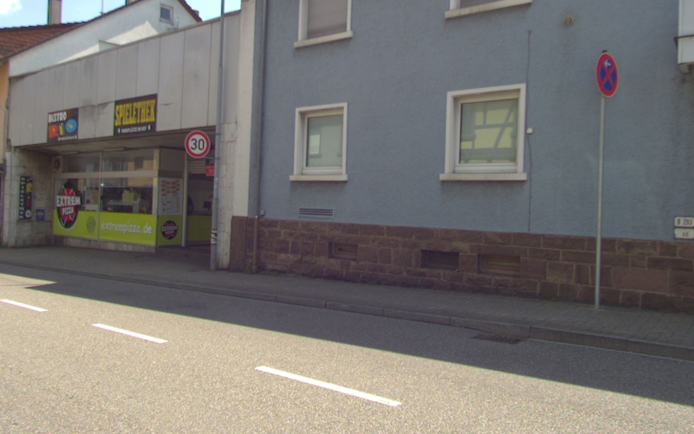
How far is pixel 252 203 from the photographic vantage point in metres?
12.2

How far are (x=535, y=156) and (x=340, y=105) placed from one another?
12.5ft

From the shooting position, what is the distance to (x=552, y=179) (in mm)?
8768

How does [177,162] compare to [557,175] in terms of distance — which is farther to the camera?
[177,162]

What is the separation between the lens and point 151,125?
14345 millimetres

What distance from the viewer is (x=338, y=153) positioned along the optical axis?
36.6 ft

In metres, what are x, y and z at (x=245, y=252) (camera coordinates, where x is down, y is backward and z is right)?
(0.76, -12.21, -2.23)

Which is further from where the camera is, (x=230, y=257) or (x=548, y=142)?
(x=230, y=257)

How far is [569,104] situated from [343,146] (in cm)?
401

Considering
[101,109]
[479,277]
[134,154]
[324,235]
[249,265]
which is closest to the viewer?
[479,277]

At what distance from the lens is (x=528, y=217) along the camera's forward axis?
8.96m

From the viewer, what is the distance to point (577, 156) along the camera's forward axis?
855 centimetres

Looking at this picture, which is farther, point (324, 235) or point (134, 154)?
point (134, 154)

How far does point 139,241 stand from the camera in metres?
16.9

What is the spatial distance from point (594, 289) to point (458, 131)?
322cm

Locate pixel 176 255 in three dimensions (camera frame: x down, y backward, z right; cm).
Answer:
(108, -1581, -491)

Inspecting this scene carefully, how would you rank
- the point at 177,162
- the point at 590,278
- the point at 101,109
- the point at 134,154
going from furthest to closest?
1. the point at 134,154
2. the point at 177,162
3. the point at 101,109
4. the point at 590,278

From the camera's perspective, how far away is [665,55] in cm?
792

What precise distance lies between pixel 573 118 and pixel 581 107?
0.58ft

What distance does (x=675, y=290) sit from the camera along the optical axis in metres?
7.86

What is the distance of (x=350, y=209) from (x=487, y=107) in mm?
3045

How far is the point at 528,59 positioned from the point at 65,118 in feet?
47.5

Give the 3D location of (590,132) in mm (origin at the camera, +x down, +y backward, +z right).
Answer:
(-1194, -8463, 3503)
